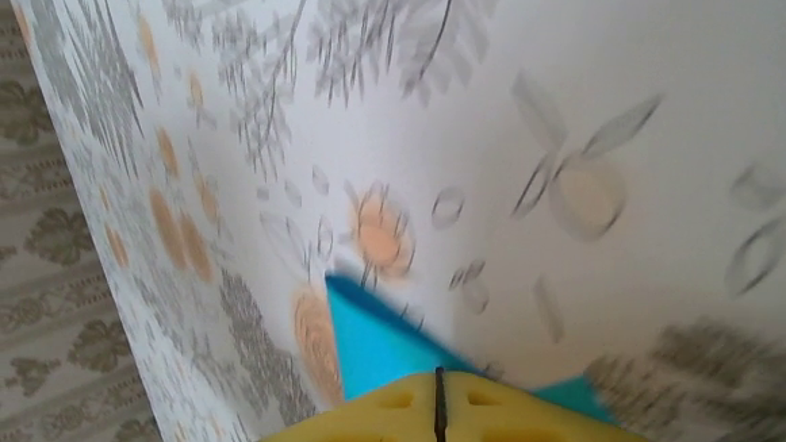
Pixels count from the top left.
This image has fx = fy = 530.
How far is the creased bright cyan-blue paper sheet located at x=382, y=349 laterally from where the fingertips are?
About 12 millimeters left.
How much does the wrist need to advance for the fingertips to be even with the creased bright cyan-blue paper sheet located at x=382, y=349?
It's 17 millimeters.
